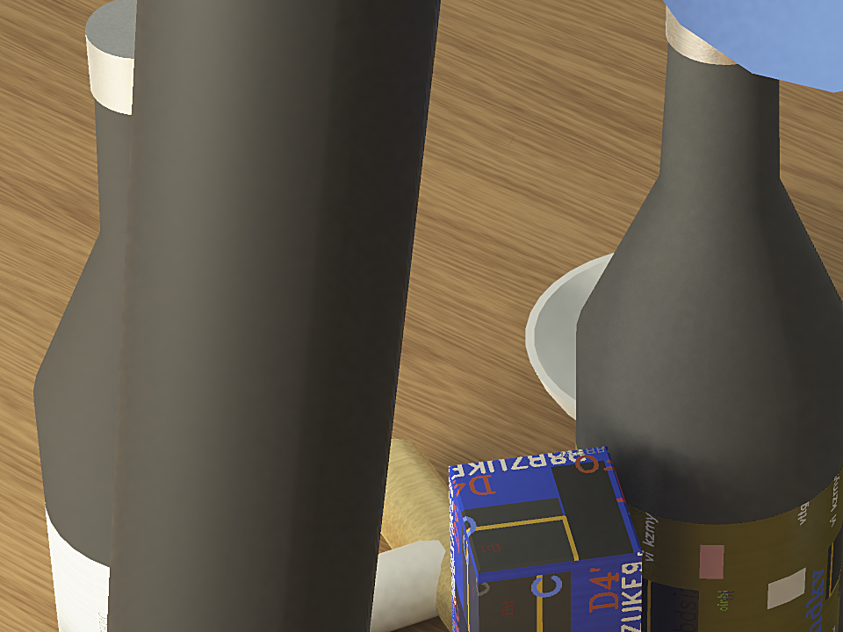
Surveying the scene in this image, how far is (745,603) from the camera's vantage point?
1.034 metres

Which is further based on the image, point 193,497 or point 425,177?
point 425,177

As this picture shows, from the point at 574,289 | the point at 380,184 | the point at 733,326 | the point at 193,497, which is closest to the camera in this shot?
the point at 380,184

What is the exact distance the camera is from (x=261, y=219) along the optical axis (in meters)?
0.738

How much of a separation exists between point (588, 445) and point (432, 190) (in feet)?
1.259

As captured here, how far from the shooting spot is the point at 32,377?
1.318m

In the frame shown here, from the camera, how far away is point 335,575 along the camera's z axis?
0.812m

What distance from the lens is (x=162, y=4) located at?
2.363 feet

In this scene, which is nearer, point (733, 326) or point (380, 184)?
point (380, 184)

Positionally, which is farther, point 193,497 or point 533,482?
point 533,482

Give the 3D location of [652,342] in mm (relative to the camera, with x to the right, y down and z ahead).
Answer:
(61, 7, 995)

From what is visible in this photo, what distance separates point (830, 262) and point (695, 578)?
13.85 inches

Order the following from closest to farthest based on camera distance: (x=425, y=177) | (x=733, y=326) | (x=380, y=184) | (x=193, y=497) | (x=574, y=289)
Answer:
(x=380, y=184) → (x=193, y=497) → (x=733, y=326) → (x=574, y=289) → (x=425, y=177)

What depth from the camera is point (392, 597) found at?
1191 mm

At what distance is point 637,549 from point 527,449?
31.4 cm

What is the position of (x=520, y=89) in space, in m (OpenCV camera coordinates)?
(0.038, -0.088, 1.454)

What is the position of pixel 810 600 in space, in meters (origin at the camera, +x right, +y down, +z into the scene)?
(0.109, 0.080, 1.047)

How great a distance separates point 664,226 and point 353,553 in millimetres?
206

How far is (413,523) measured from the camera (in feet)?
3.980

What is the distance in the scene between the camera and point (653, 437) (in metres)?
1.003

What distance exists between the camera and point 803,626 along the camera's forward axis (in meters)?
1.051

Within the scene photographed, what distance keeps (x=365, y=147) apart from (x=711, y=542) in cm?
31.5

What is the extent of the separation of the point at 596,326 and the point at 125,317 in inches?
9.84
